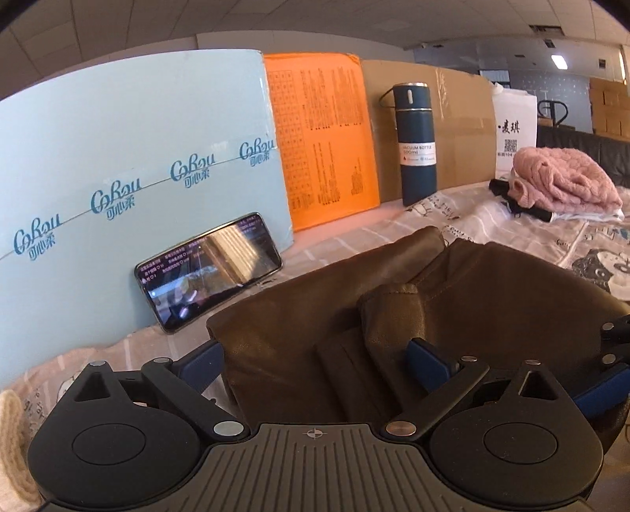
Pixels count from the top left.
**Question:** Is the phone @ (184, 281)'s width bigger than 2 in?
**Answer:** Yes

